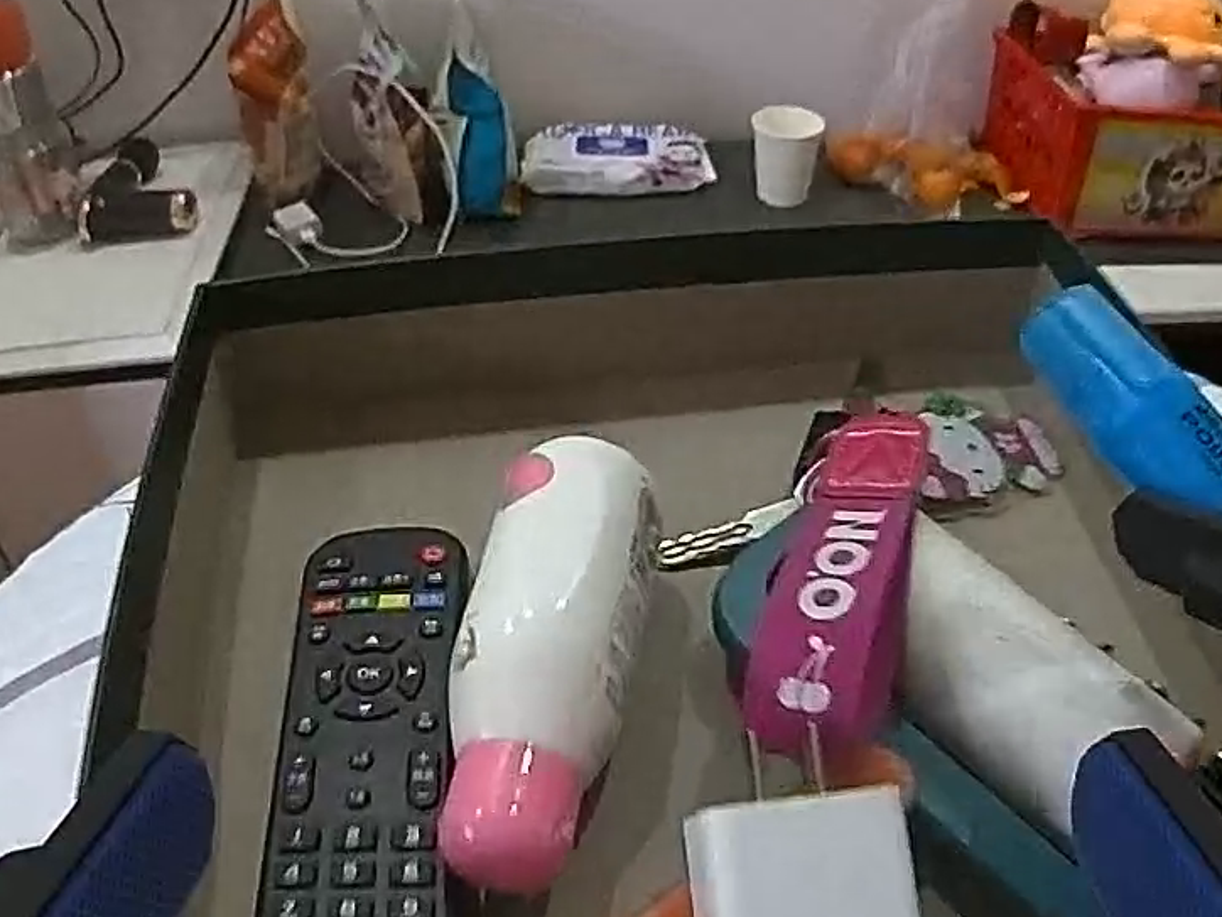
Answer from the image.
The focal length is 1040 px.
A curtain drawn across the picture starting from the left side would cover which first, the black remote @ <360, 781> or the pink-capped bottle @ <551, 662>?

the black remote

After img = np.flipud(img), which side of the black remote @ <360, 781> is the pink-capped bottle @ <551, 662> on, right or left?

right

